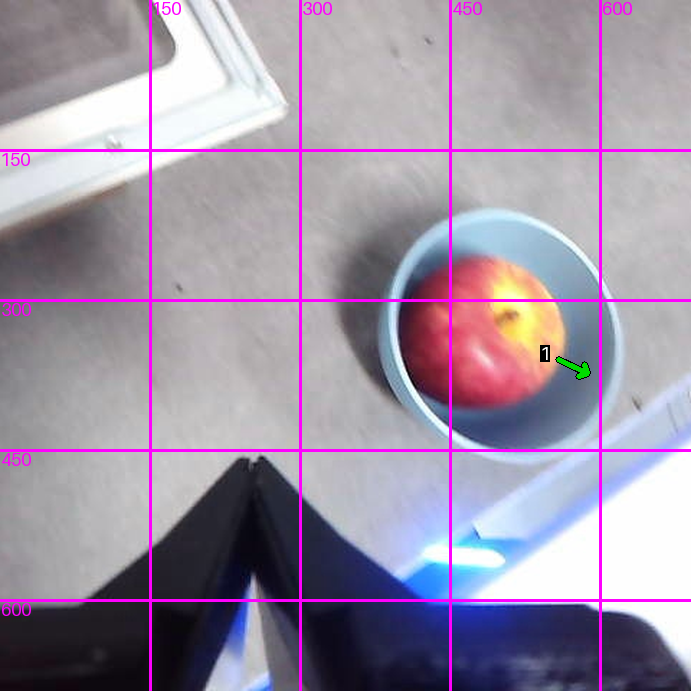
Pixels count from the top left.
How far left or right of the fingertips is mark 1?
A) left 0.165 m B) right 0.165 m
B)

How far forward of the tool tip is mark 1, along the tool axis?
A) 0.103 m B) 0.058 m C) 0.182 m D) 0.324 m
C)

